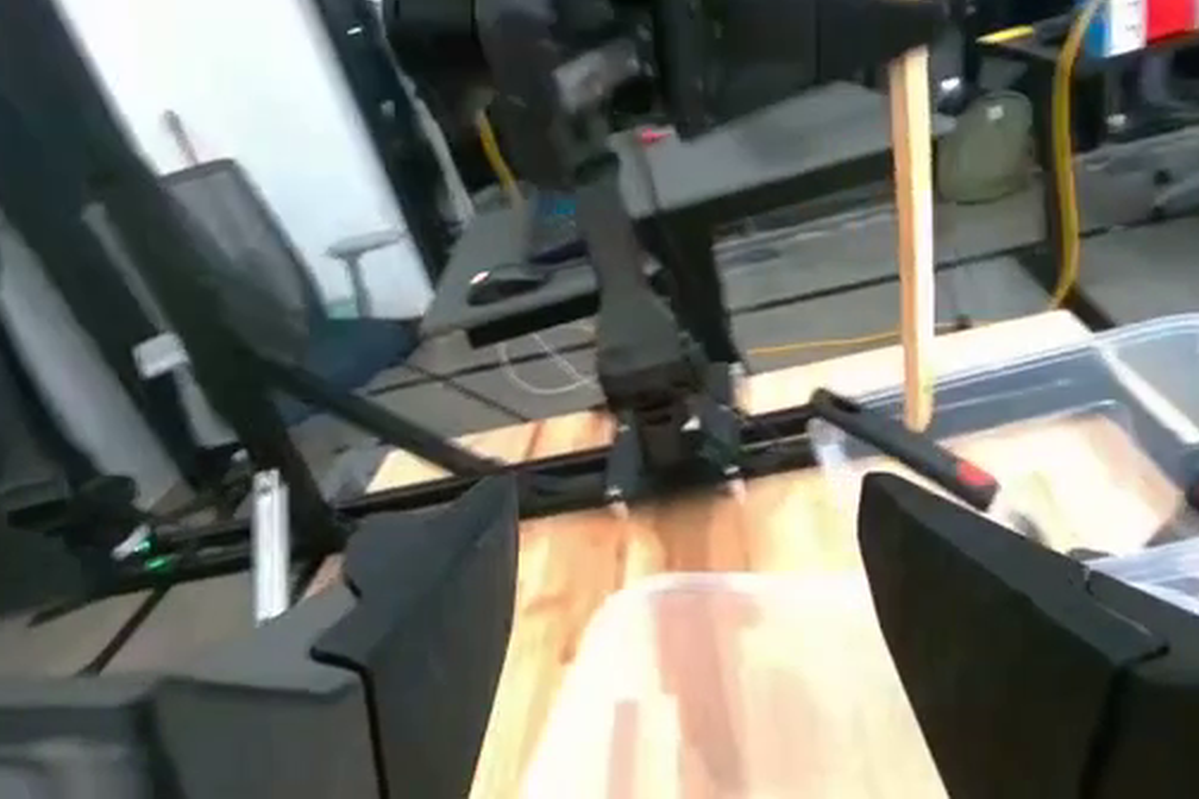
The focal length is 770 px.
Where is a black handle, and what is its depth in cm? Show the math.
Location: (881, 431)
Opposite edges: (815, 392), (994, 496)
Span in the image = √((994 - 815)² + (496 - 392)²) = 207 px
Real span ≈ 11.8 cm
Distance = focal length · real span / span in the image = 770 · 11.8 / 207 = 43.9 cm
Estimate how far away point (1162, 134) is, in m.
3.54
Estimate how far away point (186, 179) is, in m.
2.66
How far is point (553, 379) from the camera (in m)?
2.90
